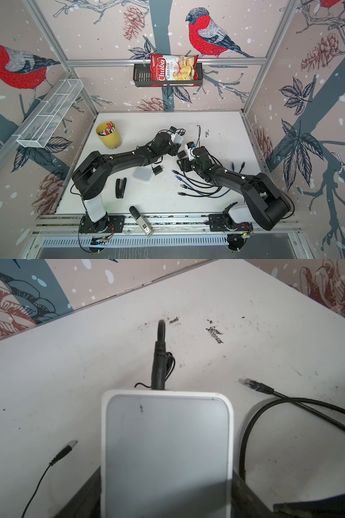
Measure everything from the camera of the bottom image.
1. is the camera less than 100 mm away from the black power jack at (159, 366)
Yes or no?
Yes
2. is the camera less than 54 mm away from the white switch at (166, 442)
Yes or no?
No
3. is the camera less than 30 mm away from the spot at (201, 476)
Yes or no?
No
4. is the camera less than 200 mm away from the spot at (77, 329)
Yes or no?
No
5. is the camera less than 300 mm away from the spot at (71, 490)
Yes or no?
Yes
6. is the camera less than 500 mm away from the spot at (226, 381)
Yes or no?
Yes
